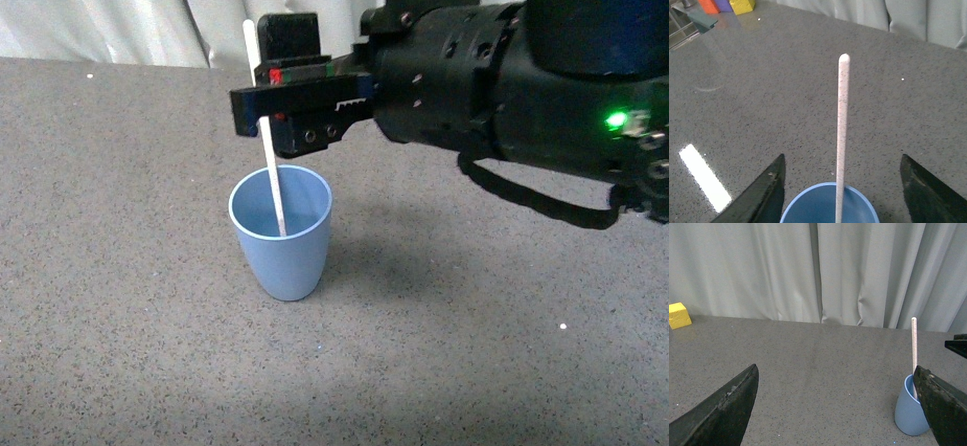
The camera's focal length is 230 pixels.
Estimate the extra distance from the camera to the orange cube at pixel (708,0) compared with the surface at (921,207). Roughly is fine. about 66cm
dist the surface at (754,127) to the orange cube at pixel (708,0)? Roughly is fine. about 59cm
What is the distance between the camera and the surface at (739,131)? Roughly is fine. about 40cm
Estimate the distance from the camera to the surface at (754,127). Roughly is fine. about 40cm
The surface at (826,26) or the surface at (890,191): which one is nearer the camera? the surface at (890,191)
